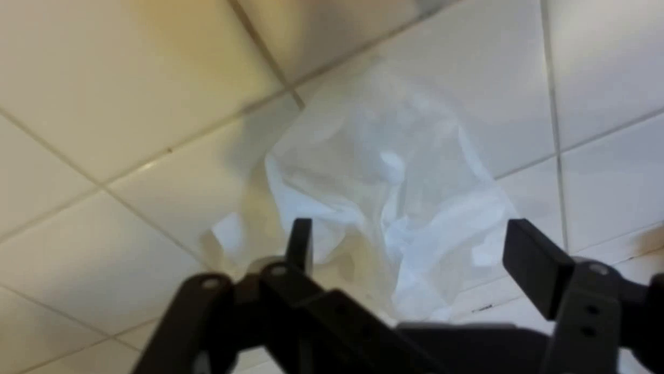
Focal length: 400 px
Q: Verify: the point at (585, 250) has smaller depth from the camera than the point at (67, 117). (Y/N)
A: N
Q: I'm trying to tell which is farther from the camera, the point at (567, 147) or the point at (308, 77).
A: the point at (567, 147)
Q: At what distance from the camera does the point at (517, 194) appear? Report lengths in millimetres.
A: 243 mm
